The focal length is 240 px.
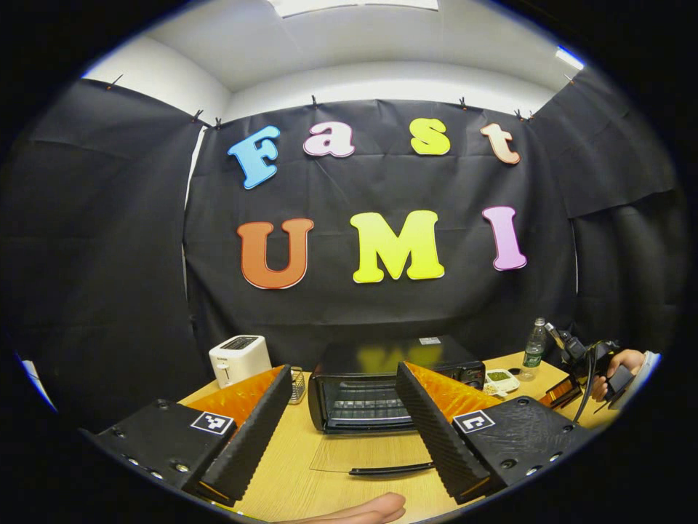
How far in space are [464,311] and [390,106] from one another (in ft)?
3.56

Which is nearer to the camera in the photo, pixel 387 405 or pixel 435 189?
pixel 387 405

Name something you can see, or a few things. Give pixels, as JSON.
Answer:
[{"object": "toaster oven", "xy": [385, 386]}]

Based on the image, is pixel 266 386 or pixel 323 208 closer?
pixel 266 386

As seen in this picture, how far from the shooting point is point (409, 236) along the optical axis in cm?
82.5

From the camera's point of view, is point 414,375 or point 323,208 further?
point 323,208

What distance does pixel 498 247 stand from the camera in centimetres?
75.4

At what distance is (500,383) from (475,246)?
0.55 m

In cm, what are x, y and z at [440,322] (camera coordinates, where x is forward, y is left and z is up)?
(74.1, -32.2, -23.9)

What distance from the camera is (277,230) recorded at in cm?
85.4

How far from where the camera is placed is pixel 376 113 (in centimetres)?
88.7

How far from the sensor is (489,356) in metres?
0.71

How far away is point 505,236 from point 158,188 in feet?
4.58

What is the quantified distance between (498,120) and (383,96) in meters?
0.62

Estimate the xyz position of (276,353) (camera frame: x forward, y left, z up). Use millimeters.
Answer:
(772, 268, -384)

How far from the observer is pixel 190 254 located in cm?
80.1

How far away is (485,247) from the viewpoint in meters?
0.77

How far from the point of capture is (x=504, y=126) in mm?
786
